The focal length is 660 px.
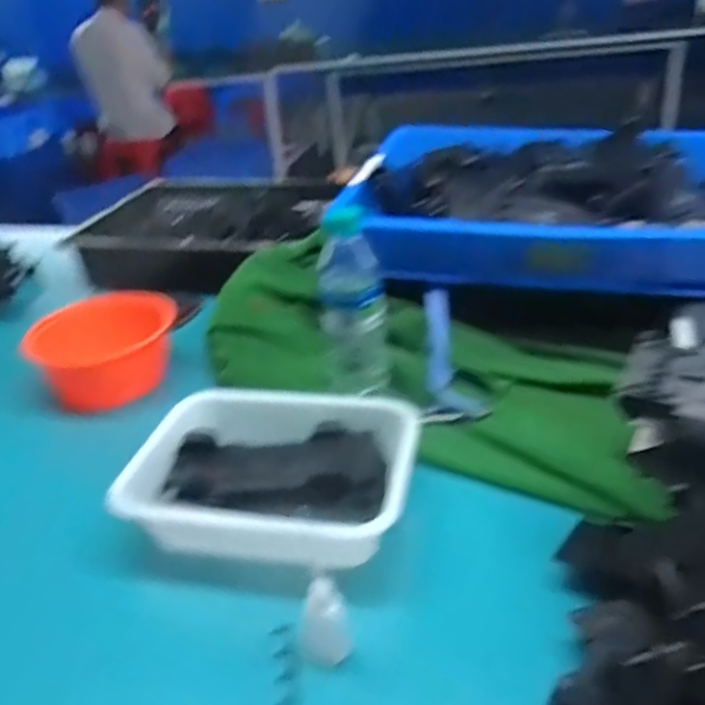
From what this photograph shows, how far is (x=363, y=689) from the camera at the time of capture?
45.1 centimetres

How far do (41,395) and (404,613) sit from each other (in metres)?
0.542

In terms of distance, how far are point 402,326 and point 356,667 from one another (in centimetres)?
40.9

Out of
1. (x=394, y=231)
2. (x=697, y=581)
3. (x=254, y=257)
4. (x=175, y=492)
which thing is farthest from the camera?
(x=254, y=257)

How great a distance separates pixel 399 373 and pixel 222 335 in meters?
0.222

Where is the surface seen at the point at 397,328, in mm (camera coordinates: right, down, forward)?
(53, -28, 779)

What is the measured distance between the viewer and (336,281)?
0.667 meters

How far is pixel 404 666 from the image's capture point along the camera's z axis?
0.461 m

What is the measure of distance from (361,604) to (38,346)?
51.8 centimetres

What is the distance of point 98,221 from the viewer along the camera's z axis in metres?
1.150

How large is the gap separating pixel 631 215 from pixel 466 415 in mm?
304

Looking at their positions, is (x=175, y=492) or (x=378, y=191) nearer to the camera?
(x=175, y=492)

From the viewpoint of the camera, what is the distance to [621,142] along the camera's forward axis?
850mm

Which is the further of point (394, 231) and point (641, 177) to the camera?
point (641, 177)

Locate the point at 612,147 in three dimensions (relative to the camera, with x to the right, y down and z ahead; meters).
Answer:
(0.333, -0.262, 0.845)

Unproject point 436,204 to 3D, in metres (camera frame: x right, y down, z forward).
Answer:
(0.096, -0.169, 0.751)

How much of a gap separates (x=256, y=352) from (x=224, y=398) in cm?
13.4

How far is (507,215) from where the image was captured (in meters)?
0.746

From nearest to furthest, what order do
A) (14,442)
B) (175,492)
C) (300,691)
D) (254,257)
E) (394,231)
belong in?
(300,691) → (175,492) → (394,231) → (14,442) → (254,257)

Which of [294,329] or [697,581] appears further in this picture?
[294,329]

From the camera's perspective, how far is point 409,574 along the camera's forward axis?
52.2cm

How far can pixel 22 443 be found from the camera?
736 millimetres

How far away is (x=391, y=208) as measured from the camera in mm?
852
